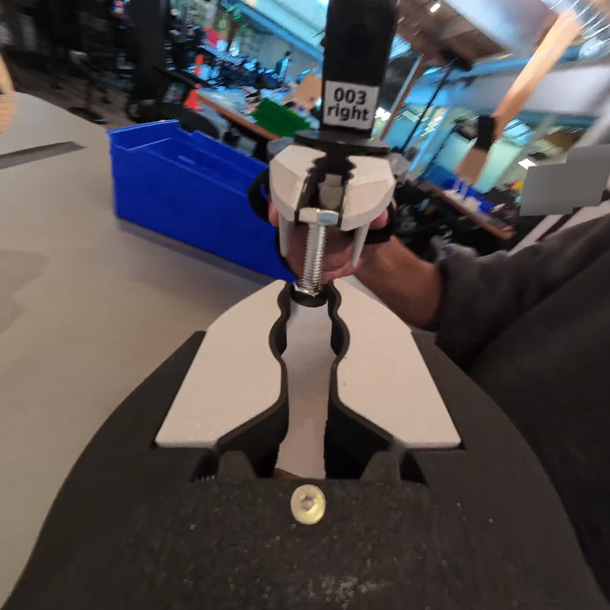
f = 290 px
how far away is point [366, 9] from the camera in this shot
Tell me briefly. Maybe 17.2 cm.
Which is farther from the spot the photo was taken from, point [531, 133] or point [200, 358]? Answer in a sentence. Point [531, 133], it's more distant.
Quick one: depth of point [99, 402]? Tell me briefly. Looks like 21.2 cm.
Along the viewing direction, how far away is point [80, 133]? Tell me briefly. Roughly 53.3 cm from the viewpoint.
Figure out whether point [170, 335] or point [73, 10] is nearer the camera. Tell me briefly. Should be point [170, 335].
